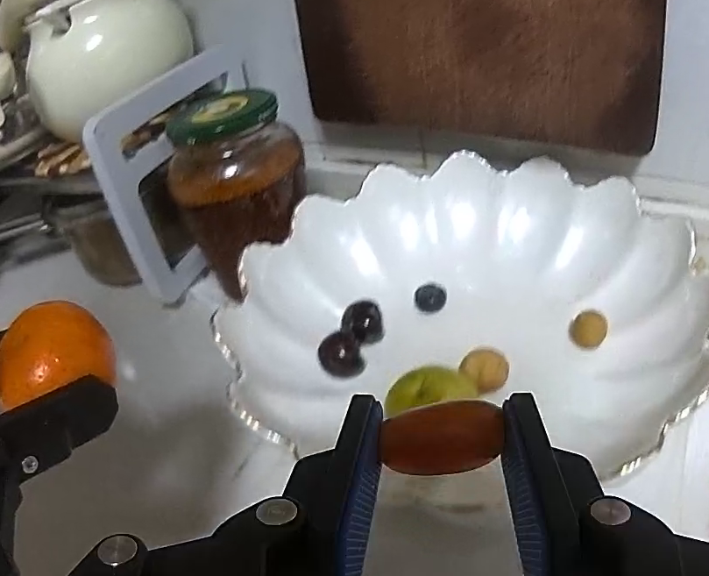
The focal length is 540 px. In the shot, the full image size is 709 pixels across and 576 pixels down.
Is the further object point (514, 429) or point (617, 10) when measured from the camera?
point (617, 10)

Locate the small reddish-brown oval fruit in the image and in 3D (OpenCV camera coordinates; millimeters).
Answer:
(440, 437), at (18, 33, 114)

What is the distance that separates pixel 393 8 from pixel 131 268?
31.3 cm

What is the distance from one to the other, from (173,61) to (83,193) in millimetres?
134

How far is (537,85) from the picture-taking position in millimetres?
319

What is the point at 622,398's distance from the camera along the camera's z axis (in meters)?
0.265

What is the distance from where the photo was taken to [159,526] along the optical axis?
278 millimetres

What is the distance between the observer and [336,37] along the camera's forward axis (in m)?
0.377

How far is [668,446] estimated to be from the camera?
0.249 metres

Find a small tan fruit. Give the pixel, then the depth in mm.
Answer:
(488, 367), 287 mm

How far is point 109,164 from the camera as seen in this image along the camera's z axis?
345mm

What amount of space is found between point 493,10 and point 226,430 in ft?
1.032

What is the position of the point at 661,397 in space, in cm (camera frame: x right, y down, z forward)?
(15.3, 5.8, 23.8)

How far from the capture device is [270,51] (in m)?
0.452

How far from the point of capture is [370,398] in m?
0.119

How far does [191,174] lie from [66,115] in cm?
15.2

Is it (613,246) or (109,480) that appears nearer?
(109,480)

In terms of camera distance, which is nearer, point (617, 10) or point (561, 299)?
point (617, 10)

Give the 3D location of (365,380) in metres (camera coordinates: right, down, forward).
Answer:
(0.006, 0.056, 0.325)
